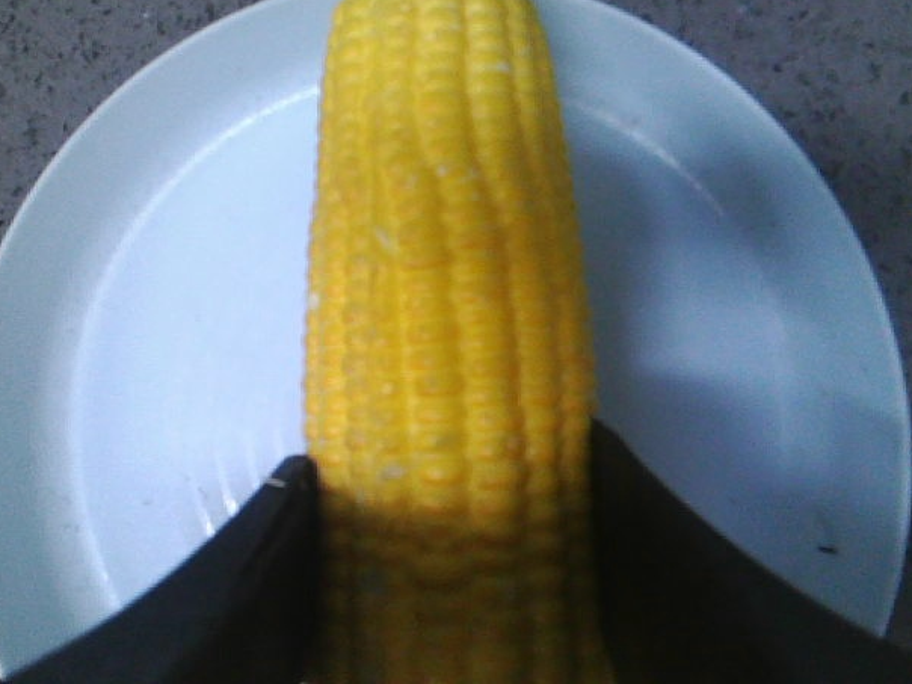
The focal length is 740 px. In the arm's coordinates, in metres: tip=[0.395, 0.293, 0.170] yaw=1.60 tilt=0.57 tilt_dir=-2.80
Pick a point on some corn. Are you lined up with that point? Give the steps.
Corn: at (450, 378)
Going straight down, the gripper lands at: (462, 508)
Offset right in the picture ≈ 0.002 m
Offset up in the picture ≈ 0.019 m
Picture right, in the arm's axes = (cos(yaw), sin(yaw)) = (cos(1.60), sin(1.60)) = (-0.029, 1.000)
Picture up, in the arm's axes = (-sin(yaw), cos(yaw)) = (-1.000, -0.029)
Move = offset right * picture right + offset up * picture up = 0.002 * (-0.029, 1.000) + 0.019 * (-1.000, -0.029) = (-0.019, 0.001) m
Goal = tip + move = (0.395, 0.293) + (-0.019, 0.001) = (0.376, 0.294) m
Length of the move = sqrt((-0.019)^2 + 0.001^2) = 0.019 m
Lined up (within 0.02 m)? 0.019 < 0.02, so yes
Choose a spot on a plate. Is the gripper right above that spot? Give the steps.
Plate: at (135, 378)
Going straight down, the gripper lands at: (462, 508)
Offset right in the picture ≈ -0.082 m
Offset up in the picture ≈ 0.026 m
Picture right, in the arm's axes = (cos(yaw), sin(yaw)) = (cos(1.60), sin(1.60)) = (-0.029, 1.000)
Picture up, in the arm's axes = (-sin(yaw), cos(yaw)) = (-1.000, -0.029)
Move = offset right * picture right + offset up * picture up = -0.082 * (-0.029, 1.000) + 0.026 * (-1.000, -0.029) = (-0.024, -0.083) m
Goal = tip + move = (0.395, 0.293) + (-0.024, -0.083) = (0.371, 0.210) m
Length of the move = sqrt((-0.024)^2 + (-0.083)^2) = 0.086 m
Lined up (within 0.02 m)? 0.086 >= 0.02, so no
